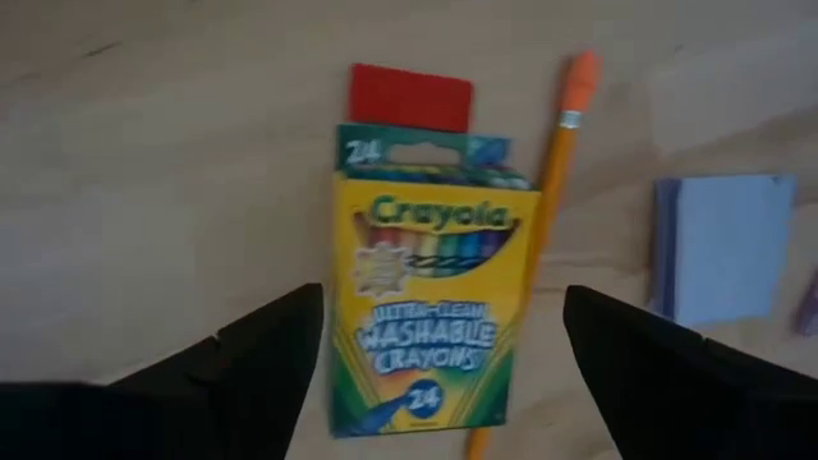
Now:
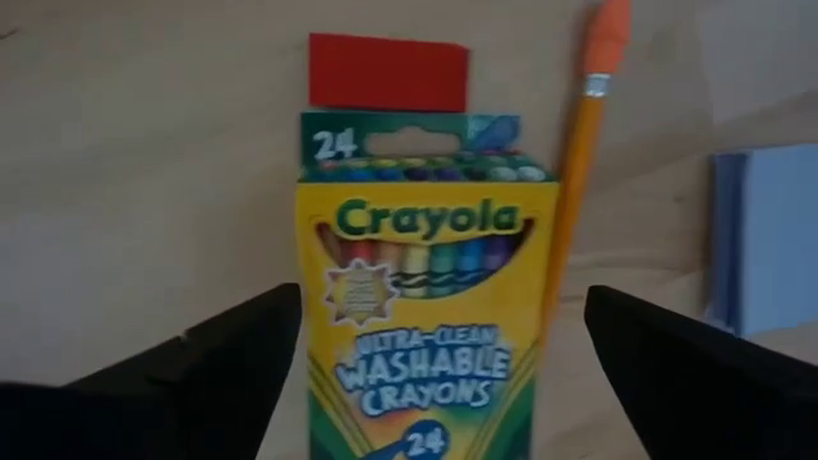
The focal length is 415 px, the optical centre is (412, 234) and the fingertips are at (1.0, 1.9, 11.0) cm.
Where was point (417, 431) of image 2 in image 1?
[417, 388]
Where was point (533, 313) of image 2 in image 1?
[515, 295]
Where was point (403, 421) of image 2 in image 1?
[407, 379]
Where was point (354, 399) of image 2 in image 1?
[369, 358]
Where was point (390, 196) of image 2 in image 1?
[413, 193]
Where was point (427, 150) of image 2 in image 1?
[436, 161]
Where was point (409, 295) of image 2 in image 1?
[419, 273]
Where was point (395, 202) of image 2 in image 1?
[416, 199]
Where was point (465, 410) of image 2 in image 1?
[456, 373]
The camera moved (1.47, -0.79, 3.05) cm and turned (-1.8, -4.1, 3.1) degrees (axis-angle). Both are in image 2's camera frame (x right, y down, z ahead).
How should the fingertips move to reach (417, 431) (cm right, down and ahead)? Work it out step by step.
In image 1: (417, 388)
Lens distortion: small
Corrected for the turn = (417, 388) rotated by (1.8, 4.1, -3.1) degrees = (454, 373)
Parallax in y = 373 − 431 = -58 px
Pixels from centre = 373 − 234 = 139 px
Depth = (focal length × move down − pixels from centre × move ahead) / parallax = (415 × (-0.79) − 139 × 3.05) / (-58) = (-327.85 − 423.95) / (-58) = -751.8 / (-58) = 13.0 cm
Right of the camera = (x − centre x) × depth / focal length = (417 − 412) × 13.0 / 415 = 0.2 cm
Down from the camera = (y − centre y) × depth / focal length = (431 − 234) × 13.0 / 415 = 6.2 cm
Offset = (right, down, depth) − fingertips = (0.2, 6.2, 13.0) − (1.0, 1.9, 11.0) = (-0.8, 4.3, 2.0) cm
Between the fingers? no
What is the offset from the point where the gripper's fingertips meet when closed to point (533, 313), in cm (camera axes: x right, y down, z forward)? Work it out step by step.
In image 1: (515, 295)
Lens distortion: small
Corrected for the turn = (515, 295) rotated by (1.8, 4.1, -3.1) degrees = (550, 276)
Parallax in y = 276 − 313 = -37 px
Pixels from centre = 276 − 234 = 42 px
Depth = (focal length × move down − pixels from centre × move ahead) / parallax = (415 × (-0.79) − 42 × 3.05) / (-37) = (-327.85 − 128.1) / (-37) = -455.95 / (-37) = 12.3 cm
Right of the camera = (x − centre x) × depth / focal length = (533 − 412) × 12.3 / 415 = 3.6 cm
Down from the camera = (y − centre y) × depth / focal length = (313 − 234) × 12.3 / 415 = 2.3 cm
Offset = (right, down, depth) − fingertips = (3.6, 2.3, 12.3) − (1.0, 1.9, 11.0) = (2.6, 0.4, 1.3) cm
Between the fingers? maybe
